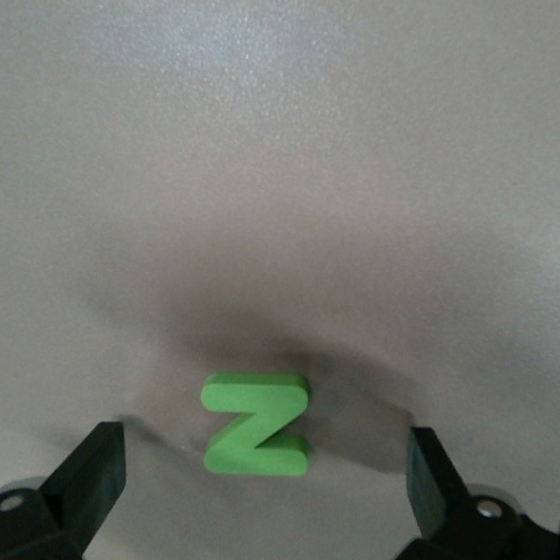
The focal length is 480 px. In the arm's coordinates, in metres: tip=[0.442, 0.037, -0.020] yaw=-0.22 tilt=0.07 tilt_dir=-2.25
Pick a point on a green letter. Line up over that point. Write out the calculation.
Green letter: at (250, 447)
Going straight down, the gripper lands at: (266, 449)
Error right in the image: about -0.002 m
Error up in the image: about 0.011 m
Image right, in the arm's axes = (cos(yaw), sin(yaw)) = (cos(-0.22), sin(-0.22)) = (0.976, -0.218)
Image up, in the arm's axes = (-sin(yaw), cos(yaw)) = (0.218, 0.976)
Move = error right * image right + error up * image up = -0.002 * (0.976, -0.218) + 0.011 * (0.218, 0.976) = (0.000, 0.011) m
Goal = tip + move = (0.442, 0.037) + (0.000, 0.011) = (0.442, 0.048) m
Length of the move = sqrt(0.000^2 + 0.011^2) = 0.011 m
Lined up before the move (within 0.02 m)? 0.011 < 0.02, so yes
